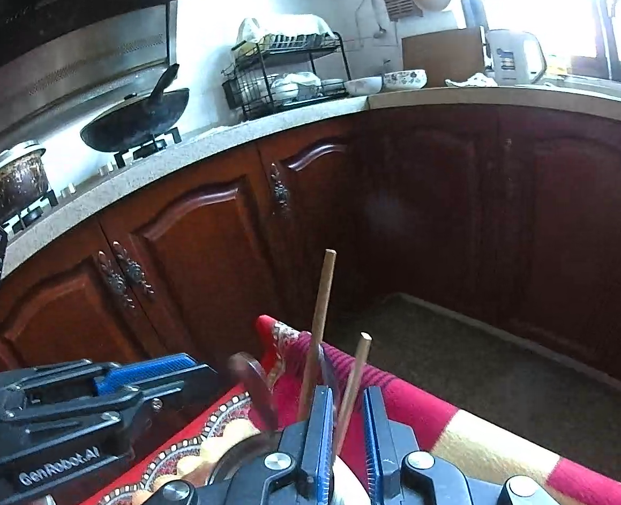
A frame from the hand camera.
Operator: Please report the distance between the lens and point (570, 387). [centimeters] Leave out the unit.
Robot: 67.0
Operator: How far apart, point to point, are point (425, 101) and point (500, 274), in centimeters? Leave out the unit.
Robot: 53.0
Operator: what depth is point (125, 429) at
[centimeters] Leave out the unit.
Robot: 9.2
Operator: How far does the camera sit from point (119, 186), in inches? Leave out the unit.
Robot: 22.6
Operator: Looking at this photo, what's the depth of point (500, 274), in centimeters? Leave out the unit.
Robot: 83.9
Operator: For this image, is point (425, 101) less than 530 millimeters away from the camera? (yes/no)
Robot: No
